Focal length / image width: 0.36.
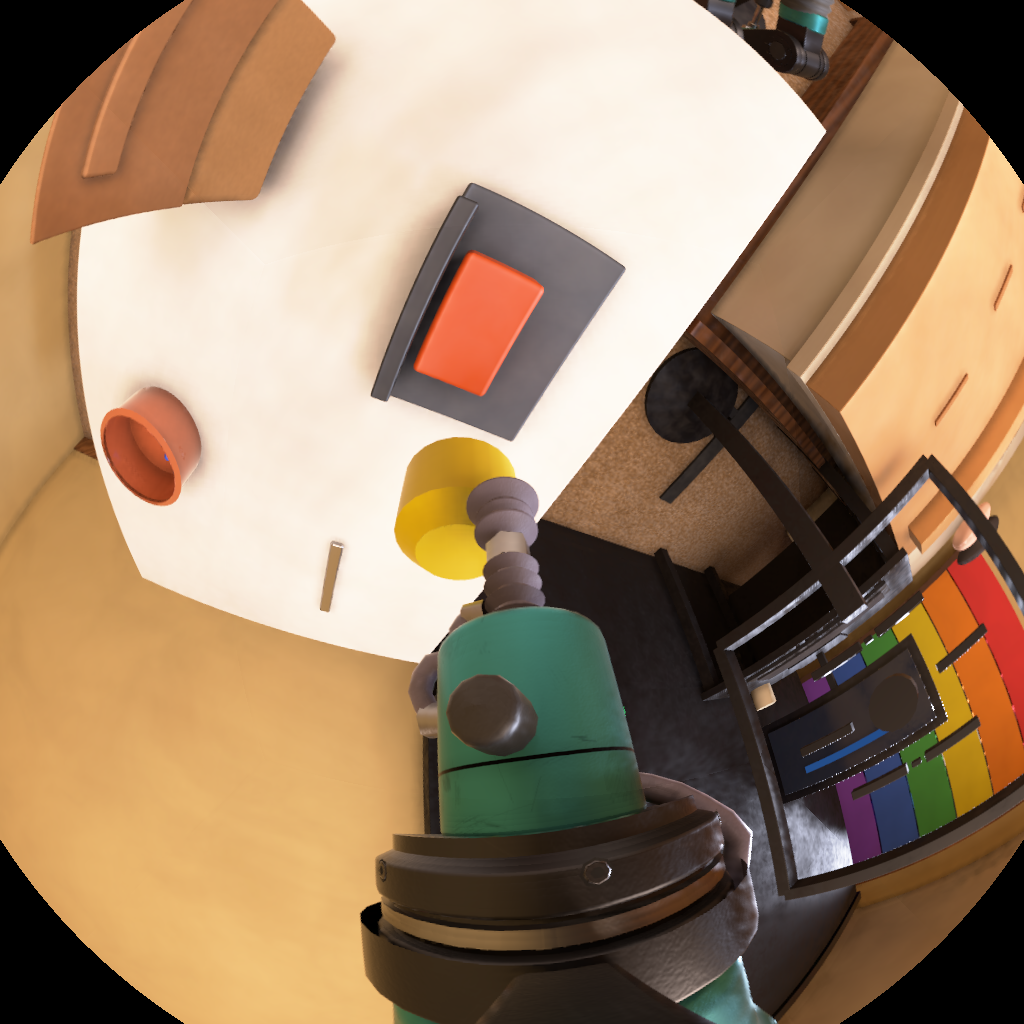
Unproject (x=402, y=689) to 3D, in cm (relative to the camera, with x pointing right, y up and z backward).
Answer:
(-36.3, -58.8, -107.9)

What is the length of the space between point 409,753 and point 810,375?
1.361 m

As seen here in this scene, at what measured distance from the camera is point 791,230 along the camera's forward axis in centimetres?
46.0

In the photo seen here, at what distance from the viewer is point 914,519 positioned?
0.631 metres

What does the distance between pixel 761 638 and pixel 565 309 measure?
1814mm

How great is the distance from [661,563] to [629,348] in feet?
4.865

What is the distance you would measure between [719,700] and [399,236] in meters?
1.644

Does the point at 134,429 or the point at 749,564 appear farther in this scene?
the point at 749,564

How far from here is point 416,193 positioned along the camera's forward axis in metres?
0.184

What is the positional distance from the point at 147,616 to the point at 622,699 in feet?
5.050

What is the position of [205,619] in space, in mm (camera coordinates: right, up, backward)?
(-983, -345, -850)

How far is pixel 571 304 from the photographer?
9.46 inches

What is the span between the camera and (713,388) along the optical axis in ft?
3.360

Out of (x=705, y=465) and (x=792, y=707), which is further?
(x=792, y=707)

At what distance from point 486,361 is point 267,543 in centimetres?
38.4

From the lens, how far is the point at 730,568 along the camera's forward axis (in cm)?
185.3

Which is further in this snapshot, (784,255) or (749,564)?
(749,564)

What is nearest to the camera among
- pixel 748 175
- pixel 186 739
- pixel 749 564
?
pixel 748 175

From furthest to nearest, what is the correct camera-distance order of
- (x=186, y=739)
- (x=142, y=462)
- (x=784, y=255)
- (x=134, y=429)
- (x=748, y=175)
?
(x=186, y=739), (x=784, y=255), (x=142, y=462), (x=134, y=429), (x=748, y=175)

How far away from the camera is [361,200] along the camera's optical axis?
0.180m

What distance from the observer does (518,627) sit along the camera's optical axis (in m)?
0.067

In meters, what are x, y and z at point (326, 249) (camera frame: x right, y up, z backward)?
(-0.140, 0.198, -0.201)

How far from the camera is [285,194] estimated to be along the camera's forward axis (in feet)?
0.528
